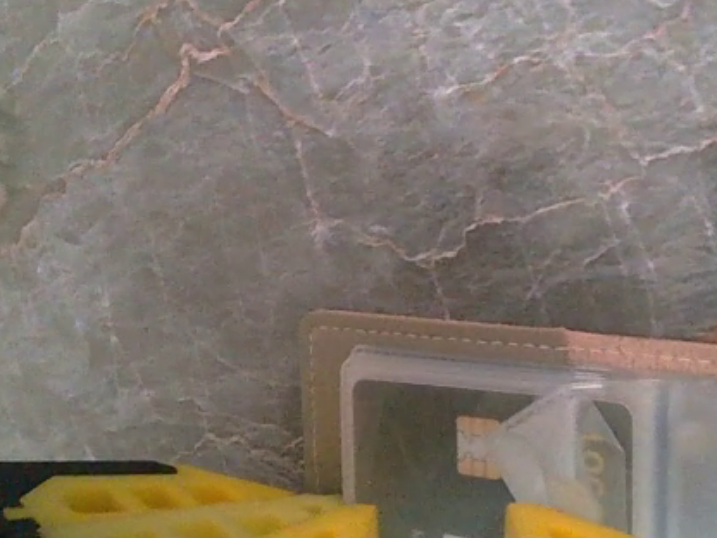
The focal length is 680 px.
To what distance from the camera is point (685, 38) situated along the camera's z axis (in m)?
0.103

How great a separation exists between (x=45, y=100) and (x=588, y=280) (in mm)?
153

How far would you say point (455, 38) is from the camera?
0.409 ft

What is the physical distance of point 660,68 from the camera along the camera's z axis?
0.105 metres

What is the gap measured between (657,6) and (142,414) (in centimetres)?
15.4

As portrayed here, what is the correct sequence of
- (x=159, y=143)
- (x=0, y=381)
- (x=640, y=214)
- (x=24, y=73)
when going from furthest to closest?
(x=0, y=381)
(x=24, y=73)
(x=159, y=143)
(x=640, y=214)

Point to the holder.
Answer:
(433, 342)

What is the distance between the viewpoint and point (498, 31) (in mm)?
120

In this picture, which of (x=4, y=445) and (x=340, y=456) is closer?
(x=340, y=456)

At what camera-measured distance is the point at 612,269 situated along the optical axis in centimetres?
11.3

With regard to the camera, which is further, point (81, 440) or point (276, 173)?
point (81, 440)

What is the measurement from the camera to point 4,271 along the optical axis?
0.210m

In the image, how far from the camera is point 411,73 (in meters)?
0.131

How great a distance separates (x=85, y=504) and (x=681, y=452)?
103 mm

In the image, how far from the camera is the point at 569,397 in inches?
4.61

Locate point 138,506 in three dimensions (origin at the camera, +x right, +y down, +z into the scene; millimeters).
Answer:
(-39, 42, 124)

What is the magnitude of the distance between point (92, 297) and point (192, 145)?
0.181ft

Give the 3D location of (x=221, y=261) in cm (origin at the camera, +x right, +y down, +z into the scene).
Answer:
(-3.2, -0.2, 16.3)
